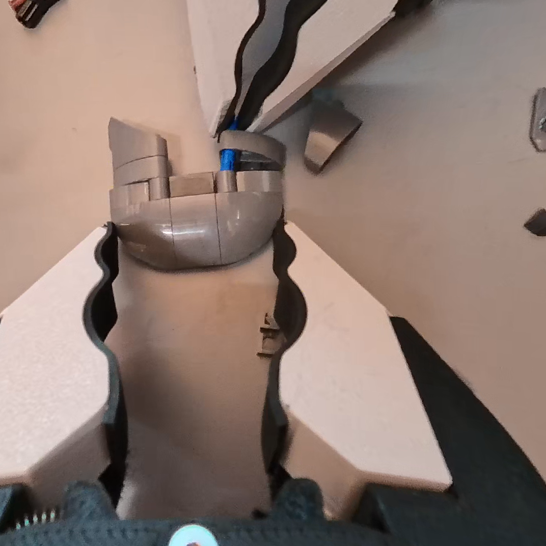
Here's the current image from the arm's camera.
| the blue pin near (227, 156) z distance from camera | 14.4 centimeters. |
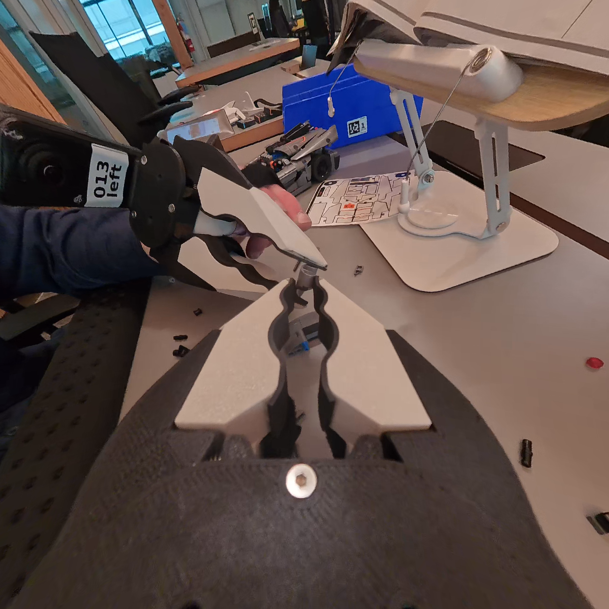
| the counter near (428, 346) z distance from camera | 23.1 centimeters. |
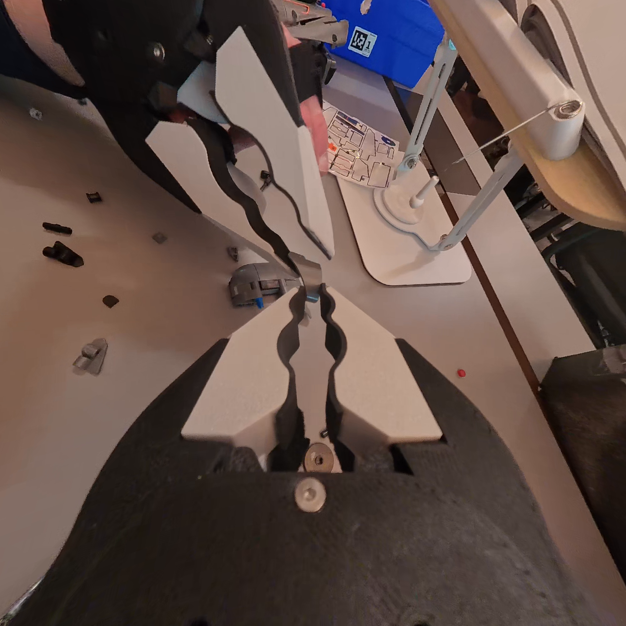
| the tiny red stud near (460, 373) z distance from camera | 27.7 centimeters. |
